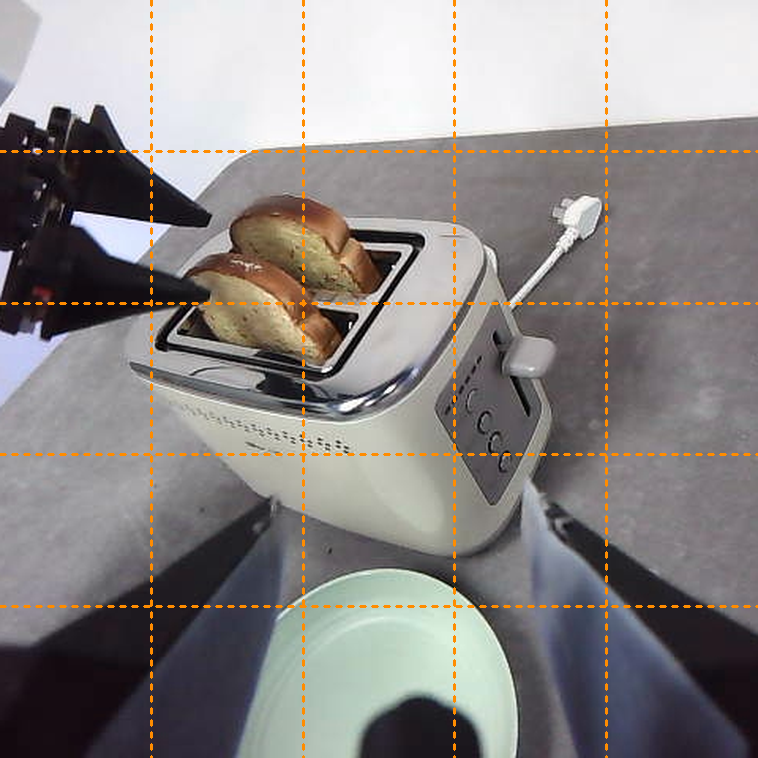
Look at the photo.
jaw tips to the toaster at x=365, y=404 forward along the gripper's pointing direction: 23.2 cm
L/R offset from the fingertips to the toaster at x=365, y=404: Left by 2.3 cm
